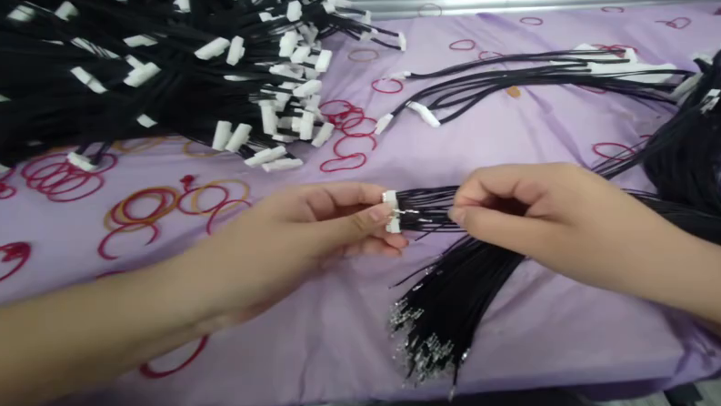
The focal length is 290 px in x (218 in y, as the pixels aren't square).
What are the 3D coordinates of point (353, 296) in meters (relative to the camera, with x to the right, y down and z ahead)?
(-0.002, 0.076, 0.194)

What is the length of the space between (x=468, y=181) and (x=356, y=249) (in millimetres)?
94

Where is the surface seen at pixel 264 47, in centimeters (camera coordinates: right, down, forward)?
(-8.8, -19.2, 26.7)

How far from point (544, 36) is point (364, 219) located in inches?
17.56

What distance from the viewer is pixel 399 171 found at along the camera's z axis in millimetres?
244

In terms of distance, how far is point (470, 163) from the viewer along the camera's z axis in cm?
23.5

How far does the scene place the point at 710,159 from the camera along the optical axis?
180mm

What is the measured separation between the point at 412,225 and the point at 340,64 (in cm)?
33.0

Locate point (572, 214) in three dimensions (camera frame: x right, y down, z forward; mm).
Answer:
(86, 7, 104)

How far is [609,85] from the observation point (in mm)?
254

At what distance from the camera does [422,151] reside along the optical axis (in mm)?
254

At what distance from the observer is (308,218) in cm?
16.2

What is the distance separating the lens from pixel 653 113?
0.222 m

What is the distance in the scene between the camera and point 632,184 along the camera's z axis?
19.6 cm

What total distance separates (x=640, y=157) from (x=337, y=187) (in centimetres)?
25.0

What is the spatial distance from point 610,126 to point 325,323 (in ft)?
1.054

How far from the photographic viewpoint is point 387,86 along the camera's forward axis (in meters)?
0.319

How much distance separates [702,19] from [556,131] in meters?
0.437
